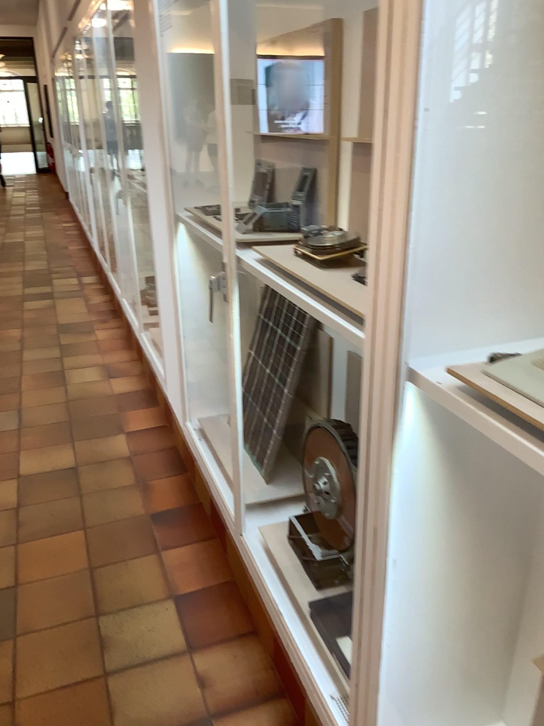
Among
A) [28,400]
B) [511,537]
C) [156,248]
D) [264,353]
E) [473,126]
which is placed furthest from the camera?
[28,400]

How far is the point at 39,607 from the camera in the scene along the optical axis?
2.09 meters

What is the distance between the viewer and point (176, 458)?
9.73ft

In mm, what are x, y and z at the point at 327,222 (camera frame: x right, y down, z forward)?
(172, -430, 1900)

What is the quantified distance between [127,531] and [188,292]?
3.36 feet

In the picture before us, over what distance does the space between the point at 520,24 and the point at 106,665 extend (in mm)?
1902

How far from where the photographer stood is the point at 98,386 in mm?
3734

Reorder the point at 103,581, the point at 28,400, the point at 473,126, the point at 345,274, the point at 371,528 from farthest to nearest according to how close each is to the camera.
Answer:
the point at 28,400
the point at 103,581
the point at 345,274
the point at 371,528
the point at 473,126

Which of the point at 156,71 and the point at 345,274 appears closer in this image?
the point at 345,274

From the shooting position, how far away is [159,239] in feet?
9.43

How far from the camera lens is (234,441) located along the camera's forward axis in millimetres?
2576

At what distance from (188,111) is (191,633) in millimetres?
1970

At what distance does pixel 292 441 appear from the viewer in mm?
2555

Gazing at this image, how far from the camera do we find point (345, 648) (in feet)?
5.19

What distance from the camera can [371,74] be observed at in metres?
1.19

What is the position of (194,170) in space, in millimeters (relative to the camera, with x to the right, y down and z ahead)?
(-330, -817, 2620)

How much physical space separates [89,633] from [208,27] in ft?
7.17

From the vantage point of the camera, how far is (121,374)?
3.89 m

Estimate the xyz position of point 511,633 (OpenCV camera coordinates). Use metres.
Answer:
(0.53, 0.59, 1.37)

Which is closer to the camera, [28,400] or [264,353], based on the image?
[264,353]

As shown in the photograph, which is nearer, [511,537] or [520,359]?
[520,359]

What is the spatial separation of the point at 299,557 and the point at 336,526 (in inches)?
8.7

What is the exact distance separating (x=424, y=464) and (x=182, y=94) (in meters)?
2.02
